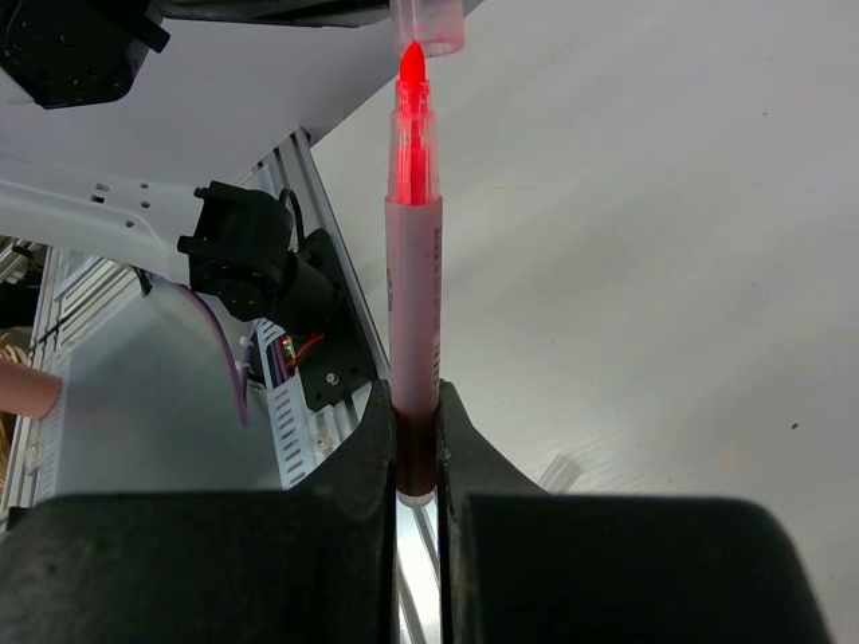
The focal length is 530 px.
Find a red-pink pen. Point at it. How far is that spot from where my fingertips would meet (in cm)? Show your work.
Where the fingertips would meet: at (420, 396), depth ≈ 14.9 cm
Red-pink pen: at (412, 204), depth ≈ 9.5 cm
Ahead = object depth − fingertip depth = 9.5 − 14.9 = -5.4 cm
Right of the fingertips ≈ -0.1 cm
Down from the fingertips ≈ -4.2 cm
Total distance = √(ahead² + right² + down²) = √((-5.4)² + (-0.1)² + (-4.2)²) = 6.8 cm
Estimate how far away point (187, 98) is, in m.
0.623
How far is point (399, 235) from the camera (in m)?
0.099
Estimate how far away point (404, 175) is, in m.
0.094
